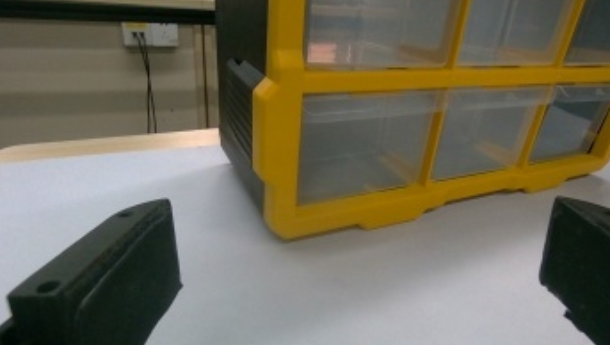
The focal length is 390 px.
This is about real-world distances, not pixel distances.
distance from the spot at <102, 38> to the spot at <477, 178>?
About 1.332 m.
distance from the spot at <587, 249> to the spot at <489, 178>?
About 0.288 m.
distance from the spot at <404, 143> to the spot at <164, 344>?
About 0.208 m.
Need the closer of the spot at <70, 0> and the spot at <587, 249> to the camera.
The spot at <587, 249>.
Which is closer: the spot at <102, 38>, the spot at <404, 143>?
The spot at <404, 143>.
distance camera the spot at <477, 178>
About 0.336 m.
